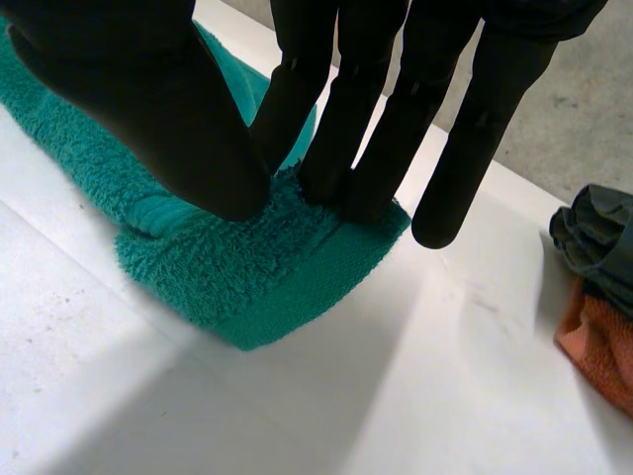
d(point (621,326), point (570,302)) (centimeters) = 6.7
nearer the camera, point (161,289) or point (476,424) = point (161,289)
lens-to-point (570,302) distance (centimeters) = 28.4
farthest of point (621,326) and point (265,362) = point (621,326)
